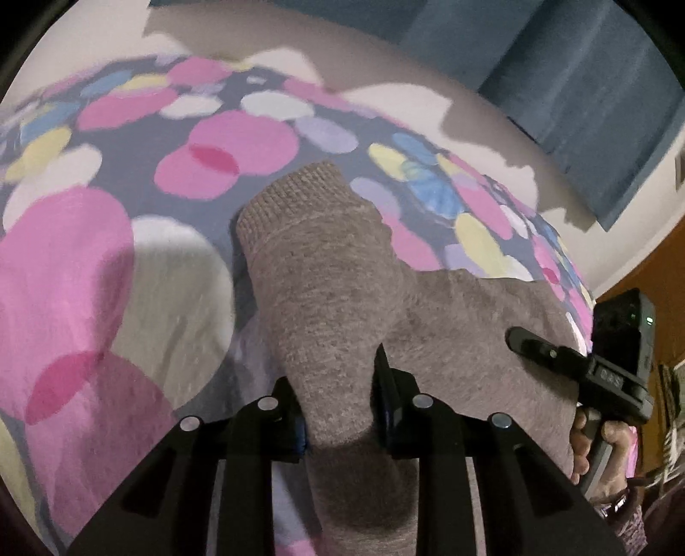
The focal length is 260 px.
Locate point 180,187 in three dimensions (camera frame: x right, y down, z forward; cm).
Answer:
(-12.4, -7.6, 16.1)

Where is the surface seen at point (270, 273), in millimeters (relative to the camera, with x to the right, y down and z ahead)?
(-32, -6, 112)

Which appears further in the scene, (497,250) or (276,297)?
(497,250)

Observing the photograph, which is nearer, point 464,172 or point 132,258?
point 132,258

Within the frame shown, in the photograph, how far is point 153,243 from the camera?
13.1 centimetres

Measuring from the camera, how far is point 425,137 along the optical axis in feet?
1.684

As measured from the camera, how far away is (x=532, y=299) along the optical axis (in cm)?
24.1

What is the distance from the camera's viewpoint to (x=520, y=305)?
0.224 m

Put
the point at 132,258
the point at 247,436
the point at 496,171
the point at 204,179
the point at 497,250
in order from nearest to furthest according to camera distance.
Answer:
the point at 247,436 < the point at 132,258 < the point at 204,179 < the point at 497,250 < the point at 496,171

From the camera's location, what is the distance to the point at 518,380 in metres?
0.171

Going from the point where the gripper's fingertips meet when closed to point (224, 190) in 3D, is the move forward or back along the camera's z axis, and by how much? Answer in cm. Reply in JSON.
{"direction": "forward", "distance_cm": 4.8}

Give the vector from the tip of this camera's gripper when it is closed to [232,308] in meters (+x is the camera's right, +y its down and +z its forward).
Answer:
(-0.061, -0.023, 0.006)

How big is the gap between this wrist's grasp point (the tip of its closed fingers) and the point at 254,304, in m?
0.057

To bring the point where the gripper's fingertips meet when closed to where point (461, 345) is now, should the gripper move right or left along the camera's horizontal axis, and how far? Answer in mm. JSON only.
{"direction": "right", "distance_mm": 84}

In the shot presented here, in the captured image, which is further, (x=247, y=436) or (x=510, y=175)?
(x=510, y=175)

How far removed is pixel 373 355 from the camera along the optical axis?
10.0 centimetres

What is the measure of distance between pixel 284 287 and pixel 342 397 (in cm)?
5.0

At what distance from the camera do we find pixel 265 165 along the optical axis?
0.694ft

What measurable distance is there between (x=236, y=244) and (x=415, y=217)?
0.191m

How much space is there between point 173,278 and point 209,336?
1.63 inches

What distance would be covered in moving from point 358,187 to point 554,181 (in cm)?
80.9

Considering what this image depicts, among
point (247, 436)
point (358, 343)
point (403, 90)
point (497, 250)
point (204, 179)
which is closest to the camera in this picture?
point (247, 436)

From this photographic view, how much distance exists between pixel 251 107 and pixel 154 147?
0.149 meters

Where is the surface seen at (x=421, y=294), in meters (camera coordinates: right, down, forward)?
(0.055, 0.006, 0.179)

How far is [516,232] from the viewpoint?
0.409 metres

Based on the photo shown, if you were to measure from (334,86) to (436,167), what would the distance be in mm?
268

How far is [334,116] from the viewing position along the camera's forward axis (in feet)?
1.078
